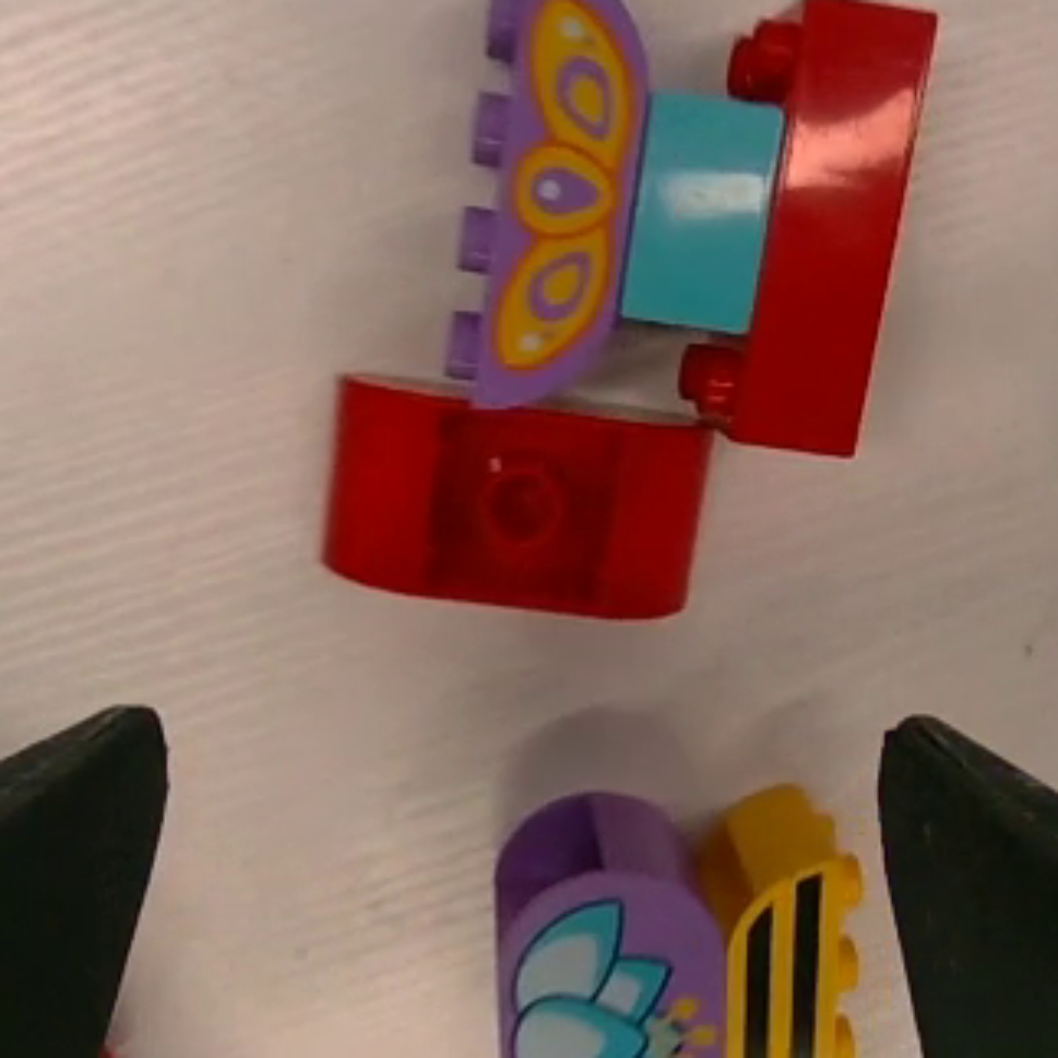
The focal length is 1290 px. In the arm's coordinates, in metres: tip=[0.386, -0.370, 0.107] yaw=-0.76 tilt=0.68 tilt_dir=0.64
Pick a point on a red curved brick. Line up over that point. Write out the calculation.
Red curved brick: at (519, 499)
Where the gripper would land: (477, 621)
Error right in the picture ≈ 0.006 m
Error up in the picture ≈ 0.020 m
Picture right, in the arm's axes = (cos(yaw), sin(yaw)) = (cos(-0.76), sin(-0.76)) = (0.725, -0.689)
Picture up, in the arm's axes = (-sin(yaw), cos(yaw)) = (0.689, 0.725)
Move = error right × picture right + error up × picture up = 0.006 × (0.725, -0.689) + 0.020 × (0.689, 0.725) = (0.018, 0.010) m
New position = tip + move = (0.386, -0.370) + (0.018, 0.010) = (0.404, -0.360) m
Distance to move = √(0.018² + 0.010²) = 0.021 m
Lined up already (within 0.02 m)? 0.021 ≥ 0.02, so no
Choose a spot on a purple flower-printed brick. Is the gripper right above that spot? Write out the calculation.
Purple flower-printed brick: at (601, 1033)
Where the gripper would land: (477, 621)
Error right in the picture ≈ 0.019 m
Error up in the picture ≈ -0.069 m
Picture right, in the arm's axes = (cos(yaw), sin(yaw)) = (cos(-0.76), sin(-0.76)) = (0.725, -0.689)
Picture up, in the arm's axes = (-sin(yaw), cos(yaw)) = (0.689, 0.725)
Move = error right × picture right + error up × picture up = 0.019 × (0.725, -0.689) + (-0.069) × (0.689, 0.725) = (-0.034, -0.063) m
New position = tip + move = (0.386, -0.370) + (-0.034, -0.063) = (0.352, -0.433) m
Distance to move = √((-0.034)² + (-0.063)²) = 0.072 m
Lined up (within 0.02 m)? 0.072 ≥ 0.02, so no
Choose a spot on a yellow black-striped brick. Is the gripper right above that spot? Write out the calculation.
Yellow black-striped brick: at (787, 1013)
Where the gripper would land: (477, 621)
Error right in the picture ≈ 0.050 m
Error up in the picture ≈ -0.067 m
Picture right, in the arm's axes = (cos(yaw), sin(yaw)) = (cos(-0.76), sin(-0.76)) = (0.725, -0.689)
Picture up, in the arm's axes = (-sin(yaw), cos(yaw)) = (0.689, 0.725)
Move = error right × picture right + error up × picture up = 0.050 × (0.725, -0.689) + (-0.067) × (0.689, 0.725) = (-0.010, -0.083) m
New position = tip + move = (0.386, -0.370) + (-0.010, -0.083) = (0.376, -0.453) m
Distance to move = √((-0.010)² + (-0.083)²) = 0.084 m
Lined up (within 0.02 m)? 0.084 ≥ 0.02, so no
